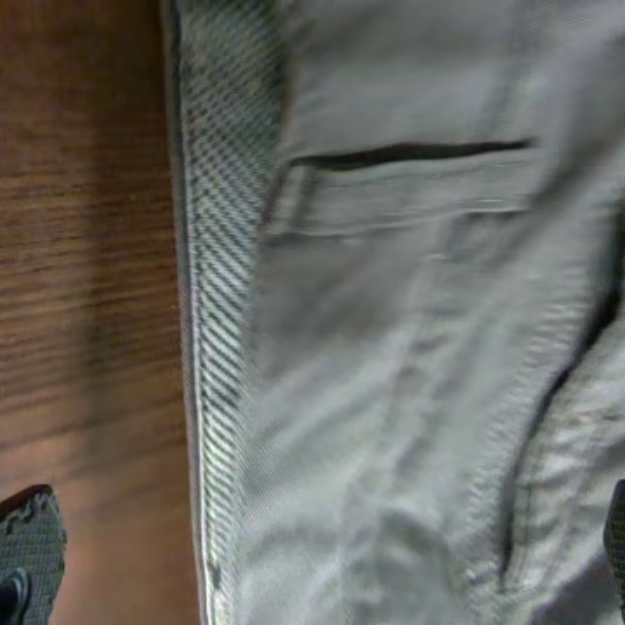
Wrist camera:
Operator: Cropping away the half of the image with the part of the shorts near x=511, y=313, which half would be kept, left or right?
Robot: Left
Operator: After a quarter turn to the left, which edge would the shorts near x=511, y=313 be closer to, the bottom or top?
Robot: Top
